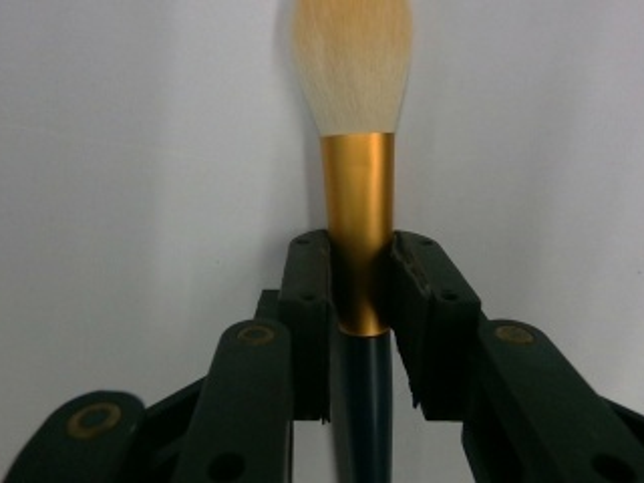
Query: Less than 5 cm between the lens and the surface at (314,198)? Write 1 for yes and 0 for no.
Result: 0
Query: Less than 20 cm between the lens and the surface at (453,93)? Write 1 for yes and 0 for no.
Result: 1
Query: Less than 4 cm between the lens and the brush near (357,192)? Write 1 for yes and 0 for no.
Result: 0
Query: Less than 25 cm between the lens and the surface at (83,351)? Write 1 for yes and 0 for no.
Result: 1
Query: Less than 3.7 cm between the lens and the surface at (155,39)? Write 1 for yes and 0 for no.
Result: 0
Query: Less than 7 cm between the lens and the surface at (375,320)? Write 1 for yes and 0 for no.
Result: 0
